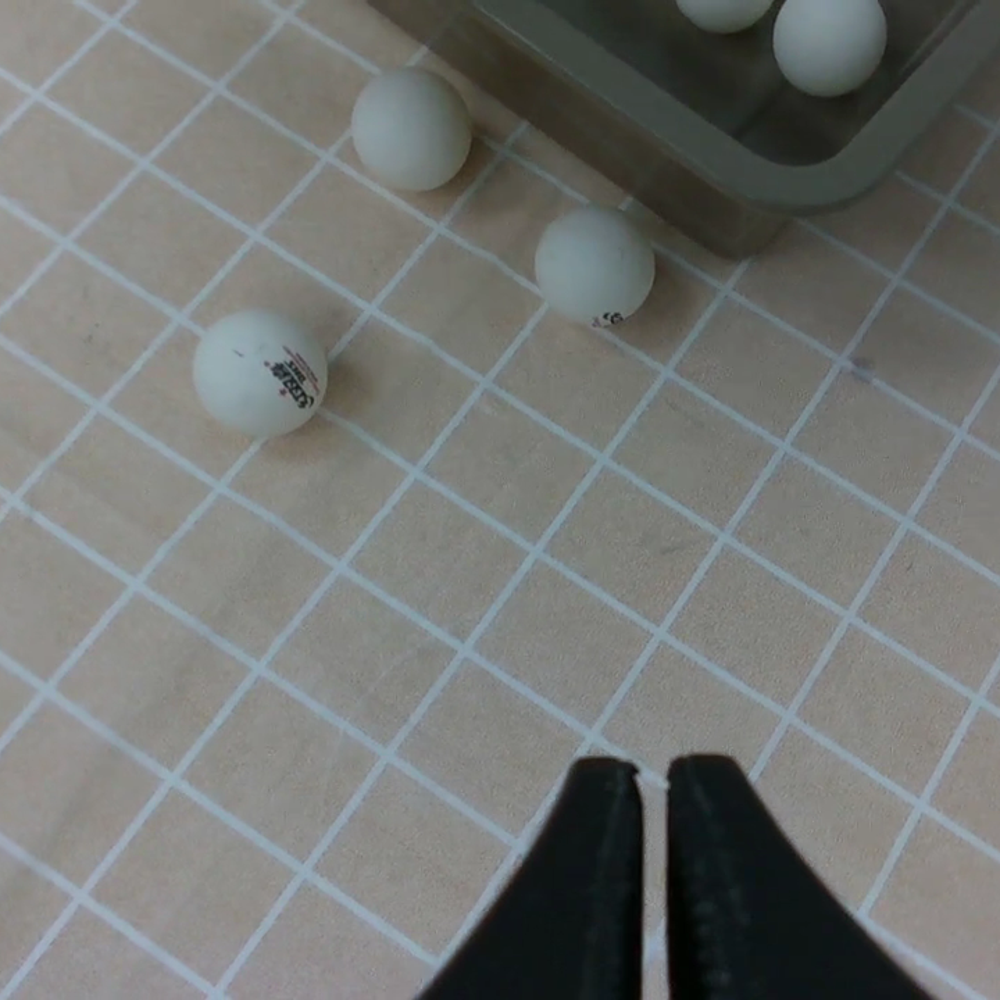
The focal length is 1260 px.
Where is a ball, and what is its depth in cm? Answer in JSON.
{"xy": [259, 356], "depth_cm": 37.8}
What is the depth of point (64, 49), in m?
0.451
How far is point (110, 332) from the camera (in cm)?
41.7
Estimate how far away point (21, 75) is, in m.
0.446
